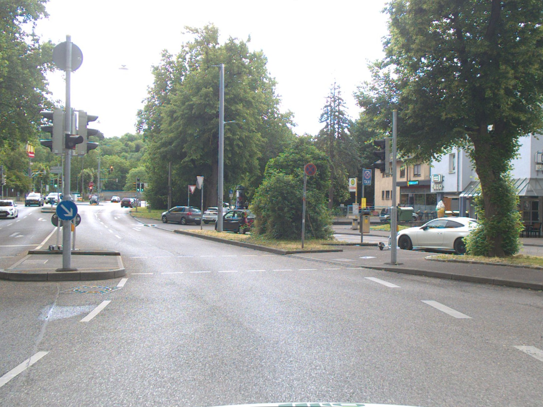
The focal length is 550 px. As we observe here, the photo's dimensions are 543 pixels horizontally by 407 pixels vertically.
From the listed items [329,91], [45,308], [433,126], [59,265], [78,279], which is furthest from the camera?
[329,91]

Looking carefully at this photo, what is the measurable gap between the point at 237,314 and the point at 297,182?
48.8ft

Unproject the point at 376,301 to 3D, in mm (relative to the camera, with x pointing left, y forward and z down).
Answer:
(-1760, 9121, 1564)

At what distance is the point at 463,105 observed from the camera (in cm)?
1454

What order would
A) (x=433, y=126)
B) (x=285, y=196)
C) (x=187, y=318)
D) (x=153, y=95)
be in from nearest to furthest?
(x=187, y=318)
(x=433, y=126)
(x=285, y=196)
(x=153, y=95)

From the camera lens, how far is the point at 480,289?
10.7m

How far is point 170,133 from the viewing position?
186 ft

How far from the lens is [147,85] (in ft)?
231

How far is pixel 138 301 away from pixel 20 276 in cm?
334

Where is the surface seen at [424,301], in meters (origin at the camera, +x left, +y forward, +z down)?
(-2.57, 9.10, 1.57)

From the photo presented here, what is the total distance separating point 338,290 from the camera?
1024 cm

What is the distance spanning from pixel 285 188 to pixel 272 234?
2.14m

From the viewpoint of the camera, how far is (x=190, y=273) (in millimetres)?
12606

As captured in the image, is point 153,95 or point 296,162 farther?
point 153,95

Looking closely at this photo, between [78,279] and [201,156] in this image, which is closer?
[78,279]

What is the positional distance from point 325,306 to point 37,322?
408cm

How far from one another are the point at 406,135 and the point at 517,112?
125 inches

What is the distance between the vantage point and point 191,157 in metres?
51.1

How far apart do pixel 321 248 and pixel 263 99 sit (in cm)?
4884

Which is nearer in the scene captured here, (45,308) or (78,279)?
(45,308)

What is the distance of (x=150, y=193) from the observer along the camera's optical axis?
78513 mm

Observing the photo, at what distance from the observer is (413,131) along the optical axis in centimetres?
1674

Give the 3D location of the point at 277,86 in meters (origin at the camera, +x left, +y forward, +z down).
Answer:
(-0.79, 76.18, -15.52)
